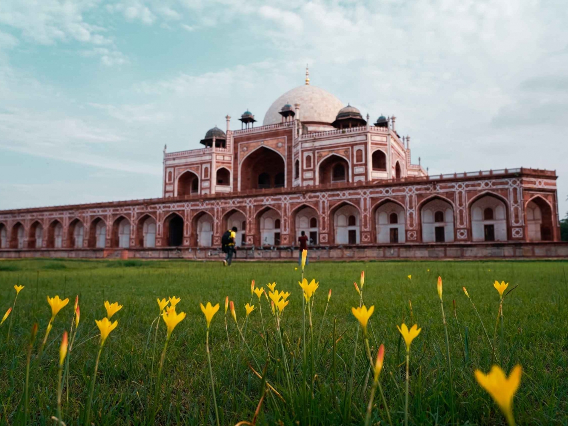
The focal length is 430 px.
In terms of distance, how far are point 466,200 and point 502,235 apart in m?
2.83

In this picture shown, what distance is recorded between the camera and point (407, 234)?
23.0 m

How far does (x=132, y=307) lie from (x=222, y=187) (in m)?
30.9

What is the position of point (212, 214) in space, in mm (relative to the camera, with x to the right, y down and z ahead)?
(-4706, 79, 28364)

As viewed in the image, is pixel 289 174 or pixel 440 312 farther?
pixel 289 174

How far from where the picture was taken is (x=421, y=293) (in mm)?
3793

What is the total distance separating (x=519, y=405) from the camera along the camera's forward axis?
115 centimetres

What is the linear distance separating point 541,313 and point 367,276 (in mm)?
3765

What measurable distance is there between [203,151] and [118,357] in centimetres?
3311

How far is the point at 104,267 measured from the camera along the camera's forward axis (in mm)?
10274

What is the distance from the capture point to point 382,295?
366 centimetres

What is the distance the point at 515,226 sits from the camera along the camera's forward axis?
20.5 meters

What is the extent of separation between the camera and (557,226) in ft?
70.8

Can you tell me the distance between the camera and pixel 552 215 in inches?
846

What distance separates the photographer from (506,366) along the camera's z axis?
1.43 m

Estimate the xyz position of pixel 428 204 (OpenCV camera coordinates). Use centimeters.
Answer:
(831, -47, 2433)

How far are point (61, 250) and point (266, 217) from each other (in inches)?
556

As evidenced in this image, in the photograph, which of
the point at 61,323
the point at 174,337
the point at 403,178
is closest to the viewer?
the point at 174,337

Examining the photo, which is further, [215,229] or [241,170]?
[241,170]

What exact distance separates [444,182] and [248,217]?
1195 cm

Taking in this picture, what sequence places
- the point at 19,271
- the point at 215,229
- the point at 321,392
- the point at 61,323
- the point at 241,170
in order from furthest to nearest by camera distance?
the point at 241,170, the point at 215,229, the point at 19,271, the point at 61,323, the point at 321,392

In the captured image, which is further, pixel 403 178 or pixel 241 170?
pixel 241 170

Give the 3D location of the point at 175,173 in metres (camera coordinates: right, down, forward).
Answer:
(-8.80, -3.23, 34.93)
